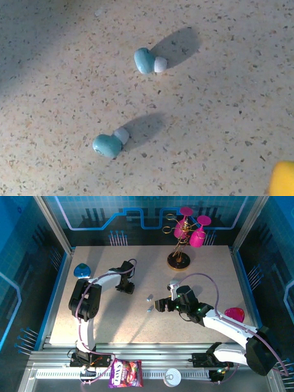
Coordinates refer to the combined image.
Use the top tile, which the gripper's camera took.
Q1. Should the jaws be shifted right to match up with the earbuds at pixel (144, 60)? (Y/N)
A1. Y

Q2. camera to the earbuds at pixel (144, 60) distance pls
A2. Its depth is about 24.7 centimeters.

